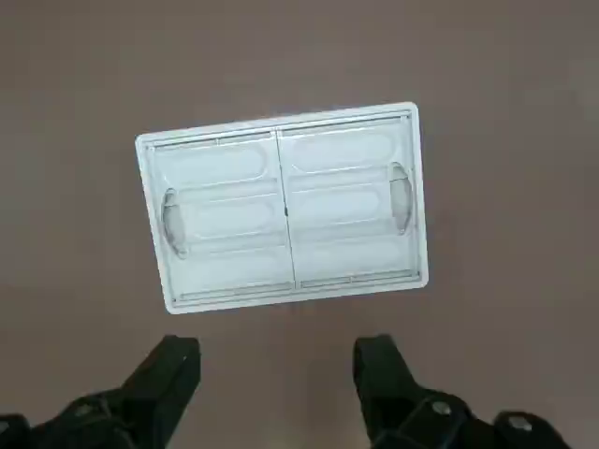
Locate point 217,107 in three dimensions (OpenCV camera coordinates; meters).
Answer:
(-0.127, -0.182, 0.542)

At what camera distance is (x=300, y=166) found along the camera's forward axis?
1.775ft

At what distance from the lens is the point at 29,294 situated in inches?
23.43

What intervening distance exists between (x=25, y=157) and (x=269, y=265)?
0.415 metres

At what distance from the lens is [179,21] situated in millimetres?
524

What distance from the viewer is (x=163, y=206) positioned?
0.555 meters

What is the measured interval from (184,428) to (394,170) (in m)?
0.558

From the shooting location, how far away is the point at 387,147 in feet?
1.755

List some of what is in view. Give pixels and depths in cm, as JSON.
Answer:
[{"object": "box", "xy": [285, 207], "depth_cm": 55.2}]

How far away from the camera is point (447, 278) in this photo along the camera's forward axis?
574 mm

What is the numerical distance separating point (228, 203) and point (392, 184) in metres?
0.249

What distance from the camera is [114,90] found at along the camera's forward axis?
541mm

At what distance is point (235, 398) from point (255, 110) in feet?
1.546

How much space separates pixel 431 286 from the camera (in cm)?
57.6

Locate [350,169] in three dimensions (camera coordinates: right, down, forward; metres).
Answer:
(0.072, -0.088, 0.541)
